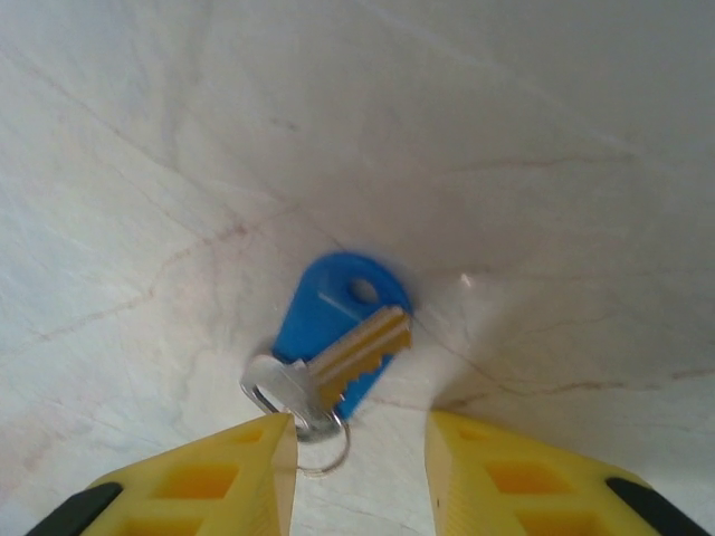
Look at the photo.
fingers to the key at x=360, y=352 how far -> Approximately 2.3 centimeters.
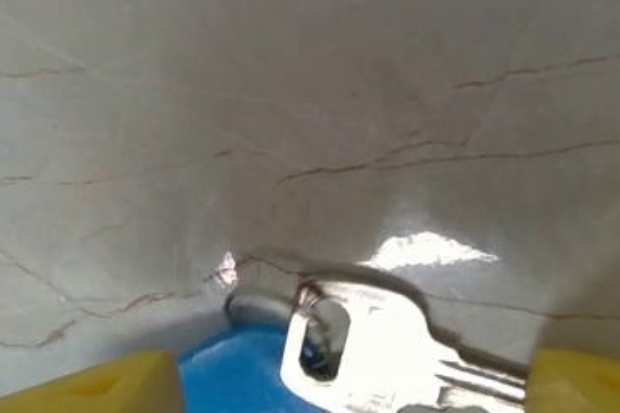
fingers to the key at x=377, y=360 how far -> Approximately 0.6 centimeters.
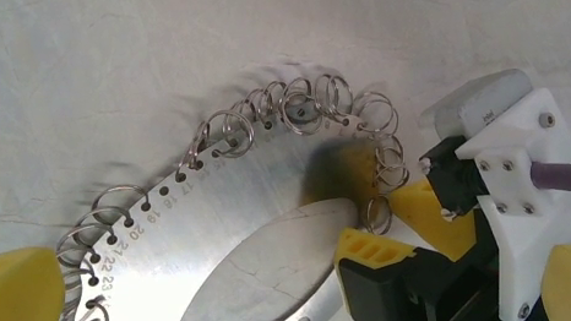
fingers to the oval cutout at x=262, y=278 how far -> Approximately 16.3 centimeters.
